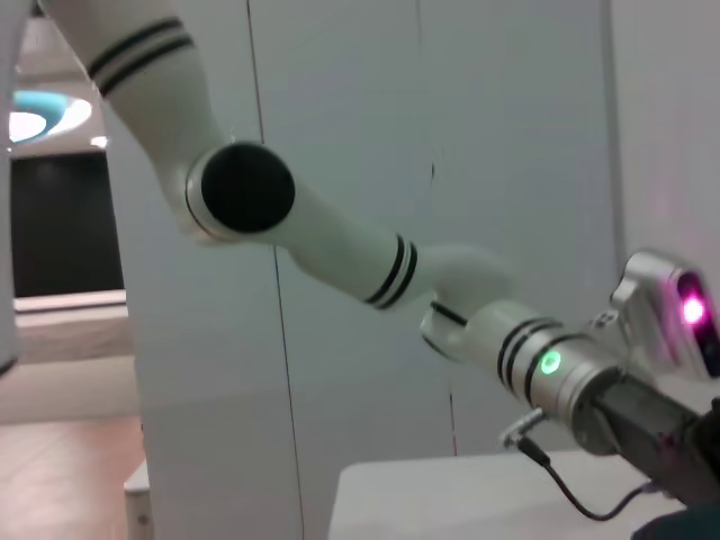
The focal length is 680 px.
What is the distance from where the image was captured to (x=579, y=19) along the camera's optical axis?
4.620 feet

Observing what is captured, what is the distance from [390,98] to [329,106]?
138mm

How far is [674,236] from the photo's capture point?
1185 mm

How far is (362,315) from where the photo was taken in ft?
4.966

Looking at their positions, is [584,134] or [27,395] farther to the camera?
[27,395]

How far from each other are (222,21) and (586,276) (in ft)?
3.176

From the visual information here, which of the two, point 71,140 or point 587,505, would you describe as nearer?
point 587,505

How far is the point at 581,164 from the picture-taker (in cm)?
143.0

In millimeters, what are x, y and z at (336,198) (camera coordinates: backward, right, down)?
(-1517, -69, -165)

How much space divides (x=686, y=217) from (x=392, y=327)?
64.2cm

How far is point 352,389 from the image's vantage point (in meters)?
1.534

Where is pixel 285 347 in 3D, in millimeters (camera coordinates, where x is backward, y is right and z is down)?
(-1531, -186, 168)

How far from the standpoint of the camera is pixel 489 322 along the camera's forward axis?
0.462 metres

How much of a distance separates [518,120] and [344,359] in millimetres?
639

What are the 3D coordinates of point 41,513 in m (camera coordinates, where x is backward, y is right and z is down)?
(-2.292, -1.089, 0.805)

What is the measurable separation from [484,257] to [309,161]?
105.2 cm

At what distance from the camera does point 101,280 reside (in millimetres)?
3843

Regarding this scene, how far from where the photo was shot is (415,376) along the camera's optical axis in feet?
5.000

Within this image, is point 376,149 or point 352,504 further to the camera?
point 376,149

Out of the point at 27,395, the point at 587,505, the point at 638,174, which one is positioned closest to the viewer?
the point at 587,505

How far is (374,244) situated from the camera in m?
0.486

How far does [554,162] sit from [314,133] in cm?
52.2

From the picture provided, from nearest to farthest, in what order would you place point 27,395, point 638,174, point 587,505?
point 587,505, point 638,174, point 27,395
